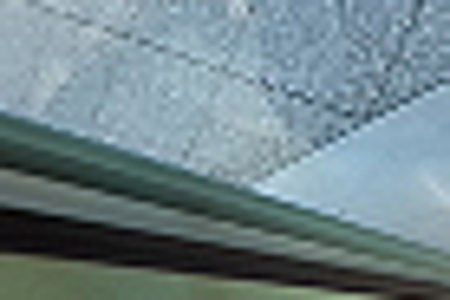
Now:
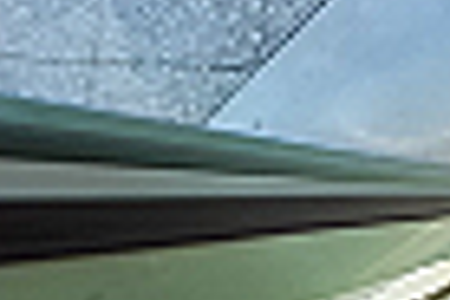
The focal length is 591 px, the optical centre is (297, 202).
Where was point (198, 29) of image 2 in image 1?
[324, 71]
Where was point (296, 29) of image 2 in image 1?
[413, 96]
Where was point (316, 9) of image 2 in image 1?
[435, 84]
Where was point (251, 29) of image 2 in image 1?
[370, 85]
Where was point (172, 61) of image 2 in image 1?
[293, 92]
